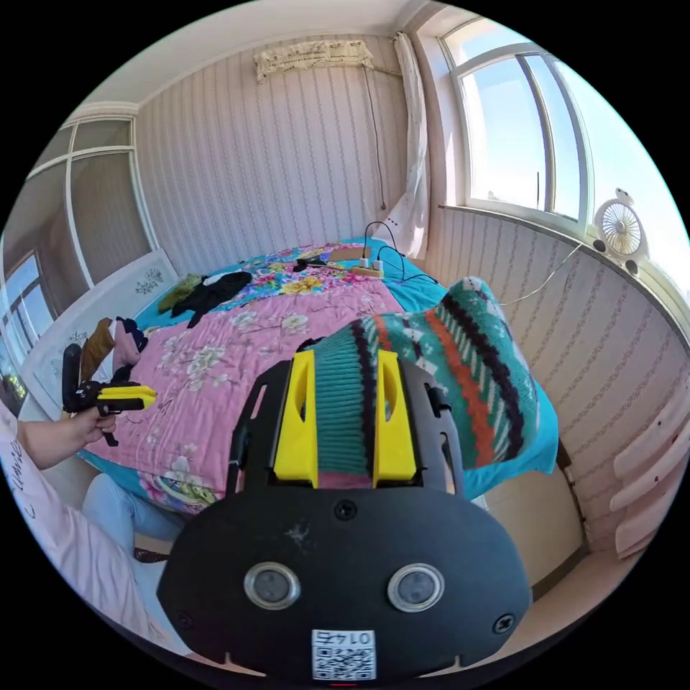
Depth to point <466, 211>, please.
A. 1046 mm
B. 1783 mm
A

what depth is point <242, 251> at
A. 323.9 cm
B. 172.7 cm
B

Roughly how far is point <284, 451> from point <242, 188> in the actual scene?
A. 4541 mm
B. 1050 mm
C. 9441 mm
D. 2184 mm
D

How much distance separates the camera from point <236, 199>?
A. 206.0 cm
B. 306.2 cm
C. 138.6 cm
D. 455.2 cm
C

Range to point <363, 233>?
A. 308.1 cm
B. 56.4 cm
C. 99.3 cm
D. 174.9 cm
D

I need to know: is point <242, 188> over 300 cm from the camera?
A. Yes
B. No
B

